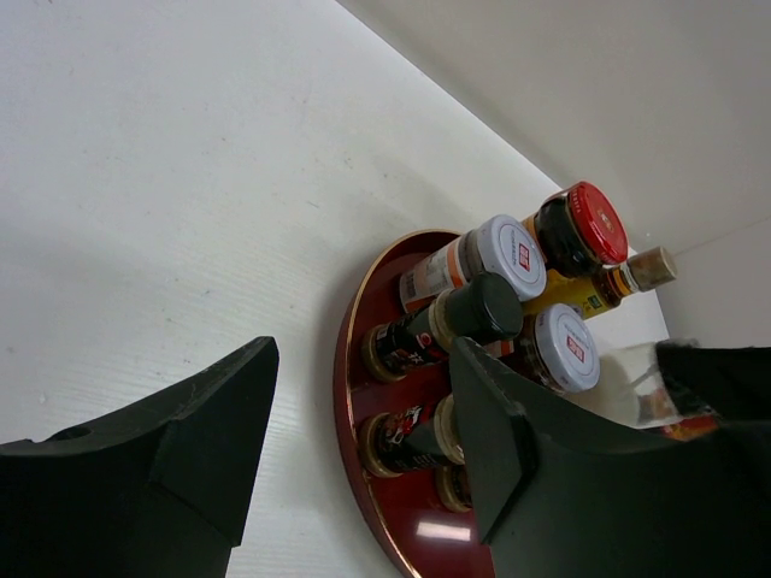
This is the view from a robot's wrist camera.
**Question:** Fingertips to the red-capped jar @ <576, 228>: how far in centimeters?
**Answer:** 23.1 centimetres

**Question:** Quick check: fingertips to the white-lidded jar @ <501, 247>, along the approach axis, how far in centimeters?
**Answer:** 13.5 centimetres

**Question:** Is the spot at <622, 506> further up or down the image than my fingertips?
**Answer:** down

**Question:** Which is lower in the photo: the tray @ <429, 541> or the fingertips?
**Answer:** the tray @ <429, 541>

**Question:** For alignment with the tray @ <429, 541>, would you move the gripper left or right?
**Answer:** right

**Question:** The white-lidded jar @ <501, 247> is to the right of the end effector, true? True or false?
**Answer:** true

